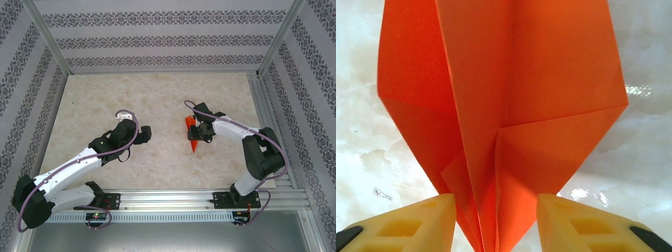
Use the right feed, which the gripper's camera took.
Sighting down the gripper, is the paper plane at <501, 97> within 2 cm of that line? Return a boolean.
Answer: false
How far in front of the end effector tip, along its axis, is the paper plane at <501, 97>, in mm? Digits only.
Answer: 26
